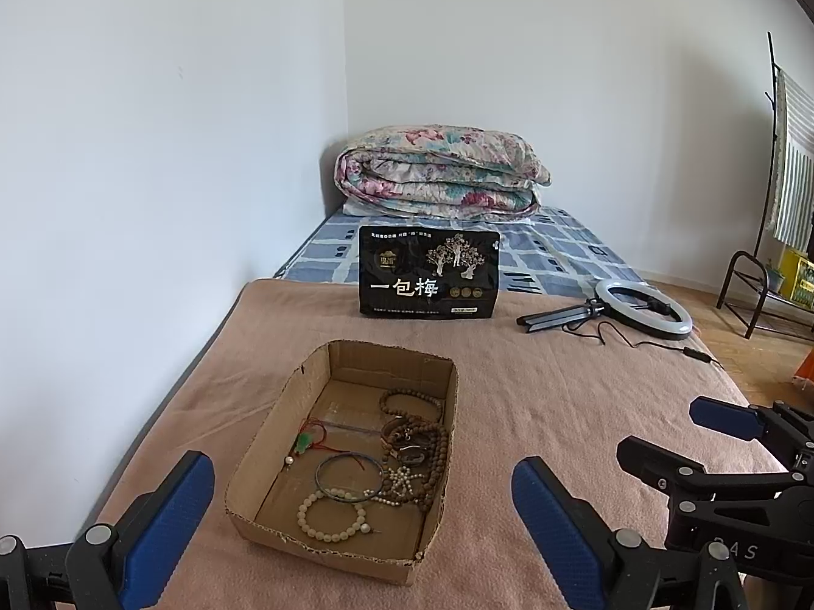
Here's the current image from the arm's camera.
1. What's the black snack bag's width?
roughly 0.148 metres
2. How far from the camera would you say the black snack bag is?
roughly 0.587 metres
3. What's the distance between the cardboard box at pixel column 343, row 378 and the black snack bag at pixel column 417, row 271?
roughly 0.226 metres
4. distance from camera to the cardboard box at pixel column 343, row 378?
roughly 0.479 metres
